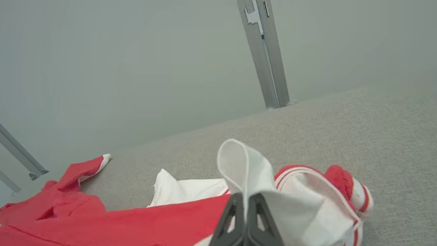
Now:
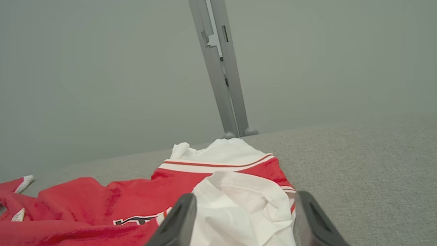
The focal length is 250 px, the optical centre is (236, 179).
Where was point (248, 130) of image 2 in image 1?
[288, 102]
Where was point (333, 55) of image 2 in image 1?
[374, 18]
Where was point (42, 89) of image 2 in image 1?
[98, 82]
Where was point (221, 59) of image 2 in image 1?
[263, 36]
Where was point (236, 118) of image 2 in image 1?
[277, 92]
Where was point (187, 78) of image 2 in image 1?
[229, 57]
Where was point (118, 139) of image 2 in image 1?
[167, 123]
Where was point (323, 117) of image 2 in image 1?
[365, 84]
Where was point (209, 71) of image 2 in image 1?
[250, 48]
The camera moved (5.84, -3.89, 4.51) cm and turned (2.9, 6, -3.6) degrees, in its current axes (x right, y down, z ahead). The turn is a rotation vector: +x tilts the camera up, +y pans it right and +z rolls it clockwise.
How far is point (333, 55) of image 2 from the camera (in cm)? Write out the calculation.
Match in image 1: (374, 18)
Lens distortion: too large to triangulate
Depth by eye ≈ 59.8 cm
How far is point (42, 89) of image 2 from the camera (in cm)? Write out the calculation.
Match in image 1: (98, 82)
Lens distortion: too large to triangulate
Depth by eye ≈ 69.2 cm
